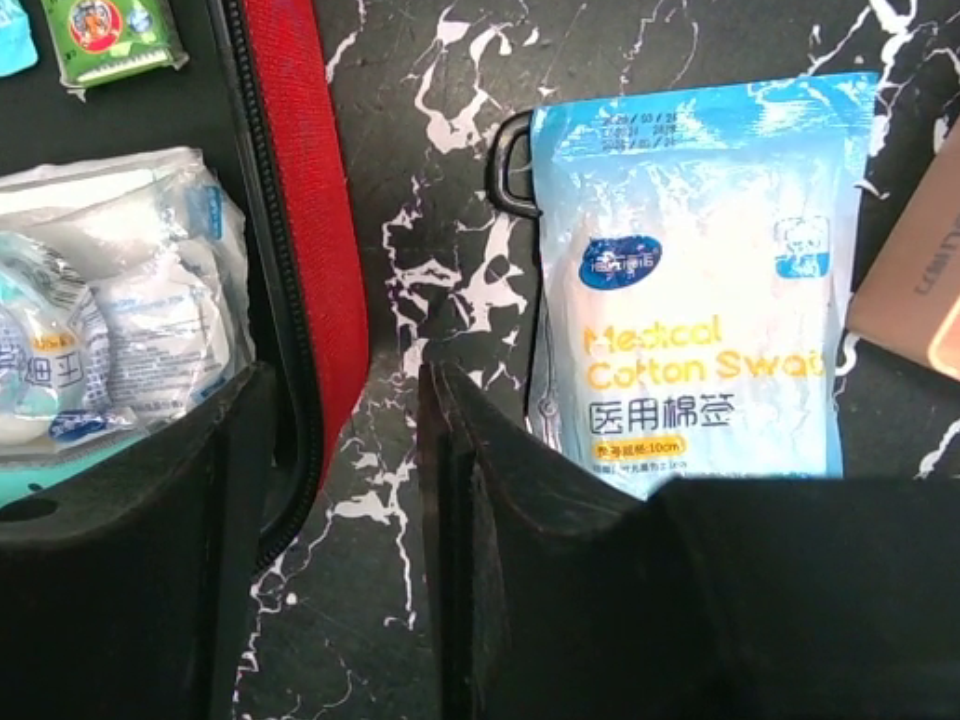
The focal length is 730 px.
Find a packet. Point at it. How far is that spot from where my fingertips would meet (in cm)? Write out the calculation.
Where the fingertips would meet: pixel (344, 374), depth ≈ 14.9 cm
Packet: pixel (700, 209), depth ≈ 20.9 cm
Forward = object depth − fingertip depth = 20.9 − 14.9 = 6.0 cm
Right of the fingertips ≈ 9.9 cm
Down from the fingertips ≈ -4.0 cm
Total distance = √(forward² + right² + down²) = √(6.0² + 9.9² + (-4.0)²) = 12.2 cm
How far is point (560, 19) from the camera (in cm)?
21.7
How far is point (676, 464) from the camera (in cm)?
22.1
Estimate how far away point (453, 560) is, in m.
0.097
